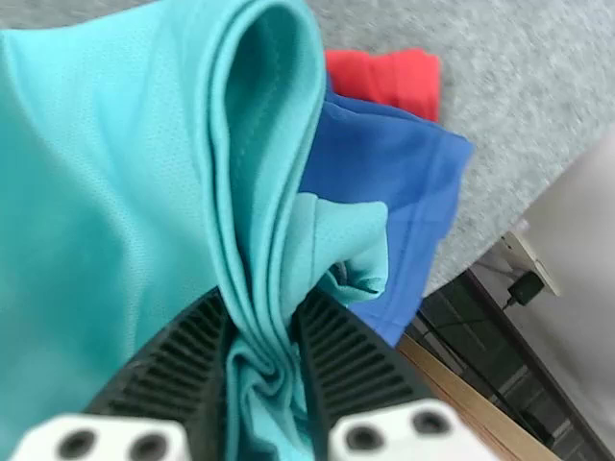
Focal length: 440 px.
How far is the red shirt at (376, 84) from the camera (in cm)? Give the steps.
Real span ≈ 6.0 cm
Edges: (332, 84), (439, 84)
Span in pixels = 439 − 332 = 107 px
Distance from the camera = focal length × real span ÷ span in pixels = 440 × 6.0 ÷ 107 = 24.7 cm
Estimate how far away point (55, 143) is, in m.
0.143
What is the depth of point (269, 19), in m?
0.096
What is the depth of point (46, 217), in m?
0.153
